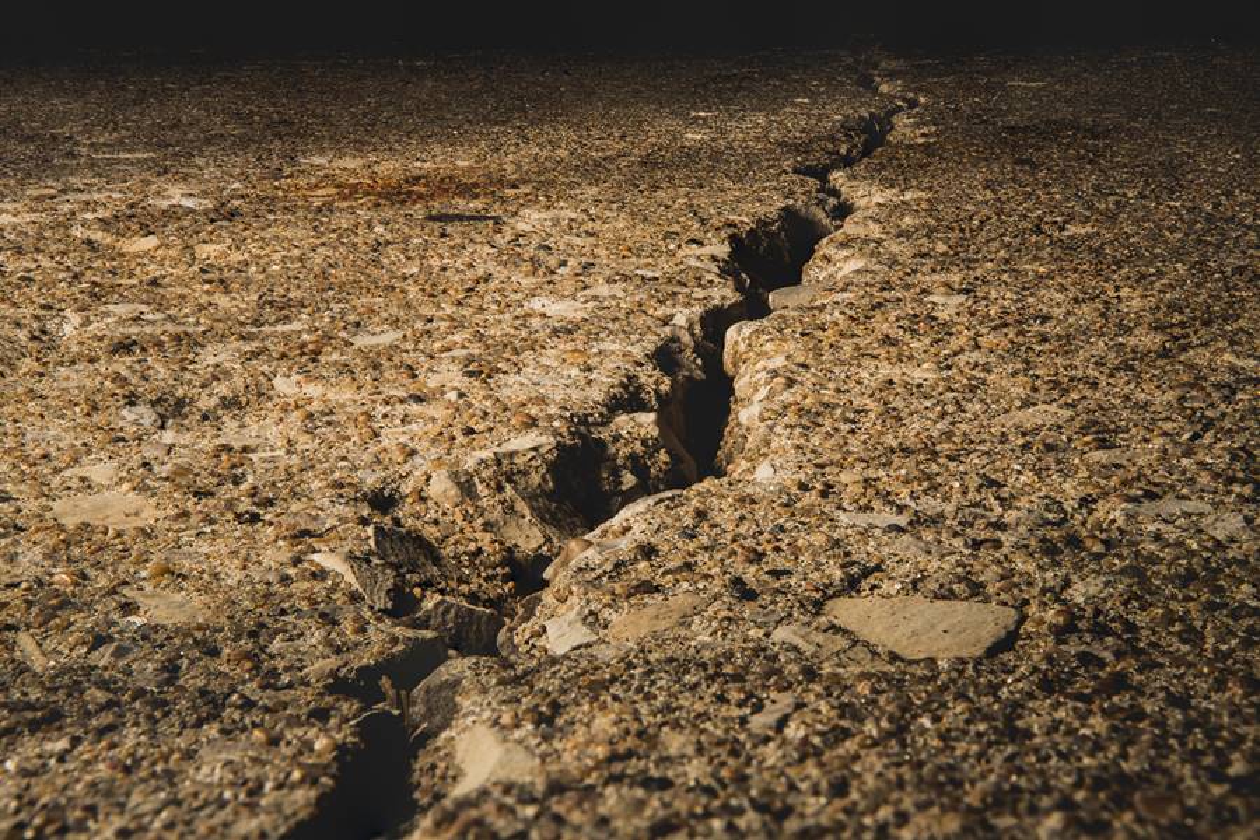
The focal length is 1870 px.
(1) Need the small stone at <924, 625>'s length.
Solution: Approximately 3.0 cm.
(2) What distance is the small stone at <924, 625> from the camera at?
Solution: Approximately 30.0 cm.
